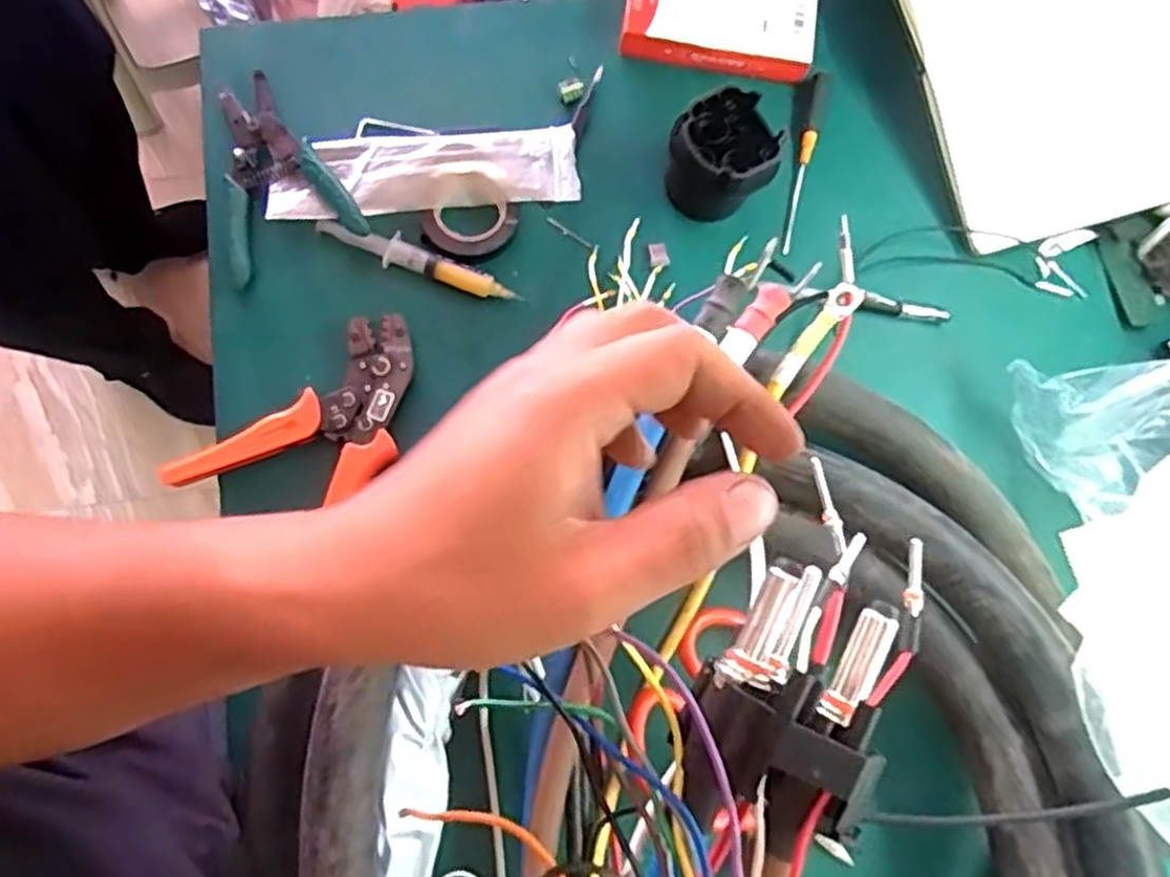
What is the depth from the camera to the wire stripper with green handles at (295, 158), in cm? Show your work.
Edges: (261, 72), (239, 290)
Actual size parallel to the image plane ≈ 15.7 cm
Size in the image = sqrt((261 - 239)^2 + (290 - 72)^2) = 219 px
Focal length ≈ 780 px
Distance from the camera = focal length * actual size / size in the image = 780 * 15.7 / 219 = 55.9 cm
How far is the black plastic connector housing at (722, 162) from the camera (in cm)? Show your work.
Edges: (723, 87), (723, 219)
Actual size parallel to the image plane ≈ 9.3 cm
Size in the image = 219 - 87 = 132 px
Distance from the camera = focal length * actual size / size in the image = 780 * 9.3 / 132 = 55.0 cm
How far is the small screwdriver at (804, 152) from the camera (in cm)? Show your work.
Edges: (816, 71), (782, 255)
Actual size parallel to the image plane ≈ 14.2 cm
Size in the image = sqrt((816 - 782)^2 + (255 - 71)^2) = 187 px
Distance from the camera = focal length * actual size / size in the image = 780 * 14.2 / 187 = 59.2 cm
